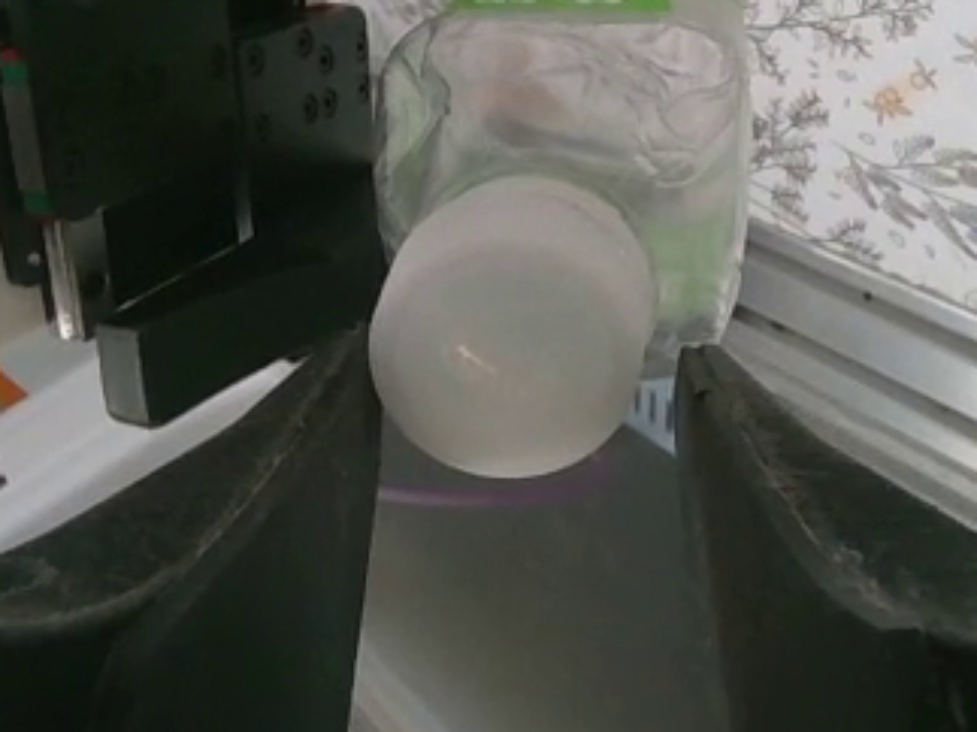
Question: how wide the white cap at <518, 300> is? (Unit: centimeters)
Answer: 3.1 cm wide.

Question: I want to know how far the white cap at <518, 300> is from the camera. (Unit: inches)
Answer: Its depth is about 5.3 in.

